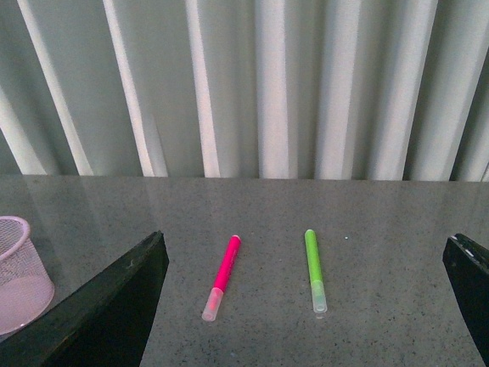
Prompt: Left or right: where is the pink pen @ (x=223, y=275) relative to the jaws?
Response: left

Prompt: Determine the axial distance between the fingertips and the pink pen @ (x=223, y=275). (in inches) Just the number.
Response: 8.9

